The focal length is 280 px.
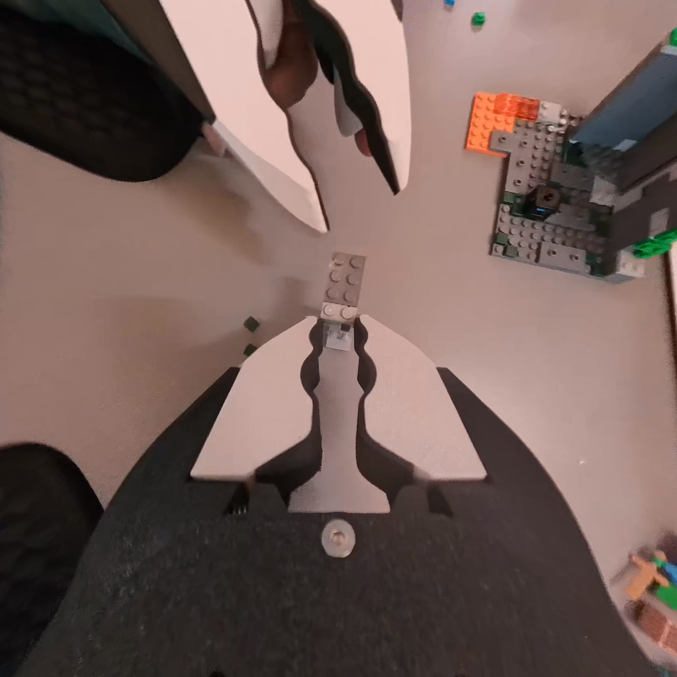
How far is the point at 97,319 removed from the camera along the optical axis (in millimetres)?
198

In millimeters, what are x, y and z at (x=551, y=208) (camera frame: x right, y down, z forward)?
(145, -88, 193)

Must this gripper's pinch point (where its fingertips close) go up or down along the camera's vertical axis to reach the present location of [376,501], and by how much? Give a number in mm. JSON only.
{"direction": "down", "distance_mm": 116}

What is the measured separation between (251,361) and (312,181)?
7.5 centimetres

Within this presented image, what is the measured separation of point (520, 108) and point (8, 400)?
42.1 centimetres

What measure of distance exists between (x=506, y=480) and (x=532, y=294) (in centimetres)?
18.8

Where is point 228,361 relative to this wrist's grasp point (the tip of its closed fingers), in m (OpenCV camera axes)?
(-0.076, 0.025, 0.052)

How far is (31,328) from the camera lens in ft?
0.64

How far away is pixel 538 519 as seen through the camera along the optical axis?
0.182ft

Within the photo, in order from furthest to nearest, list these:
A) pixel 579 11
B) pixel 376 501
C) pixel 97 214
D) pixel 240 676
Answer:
pixel 579 11
pixel 97 214
pixel 376 501
pixel 240 676

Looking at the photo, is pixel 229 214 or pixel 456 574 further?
pixel 229 214

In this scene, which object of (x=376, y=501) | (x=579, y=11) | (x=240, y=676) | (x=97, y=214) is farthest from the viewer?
(x=579, y=11)

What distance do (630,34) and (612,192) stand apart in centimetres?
15.1

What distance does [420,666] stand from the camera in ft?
0.12

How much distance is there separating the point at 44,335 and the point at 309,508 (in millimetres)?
216

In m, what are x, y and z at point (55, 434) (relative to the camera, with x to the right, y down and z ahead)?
(-0.187, 0.063, 0.188)

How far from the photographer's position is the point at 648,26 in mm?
235

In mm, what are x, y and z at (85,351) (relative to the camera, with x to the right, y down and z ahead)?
(-174, 9, 195)

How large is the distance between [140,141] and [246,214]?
83 mm

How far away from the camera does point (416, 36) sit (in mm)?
230

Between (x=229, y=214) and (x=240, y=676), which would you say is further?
(x=229, y=214)

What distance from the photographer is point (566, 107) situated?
0.23 meters

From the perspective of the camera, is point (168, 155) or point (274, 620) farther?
point (168, 155)

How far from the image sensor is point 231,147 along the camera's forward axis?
0.11m

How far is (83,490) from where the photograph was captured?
0.588 feet

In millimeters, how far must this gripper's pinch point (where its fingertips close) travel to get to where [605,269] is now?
203

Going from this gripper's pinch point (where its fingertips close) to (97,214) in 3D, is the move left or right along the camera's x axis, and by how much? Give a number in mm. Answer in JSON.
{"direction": "left", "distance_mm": 176}
